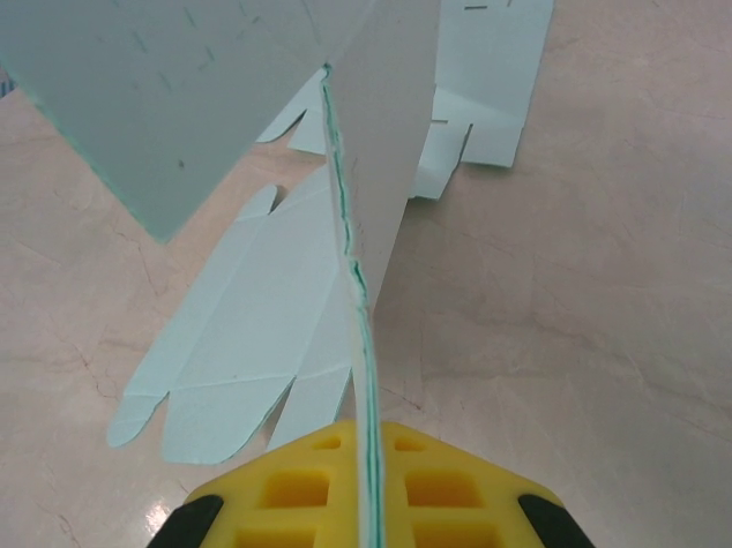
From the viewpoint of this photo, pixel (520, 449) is 22.8cm away.
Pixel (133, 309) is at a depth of 33.0cm.
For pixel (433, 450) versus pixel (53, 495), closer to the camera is pixel (433, 450).
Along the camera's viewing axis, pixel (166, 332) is 31.2cm out.
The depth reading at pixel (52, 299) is 35.5cm.
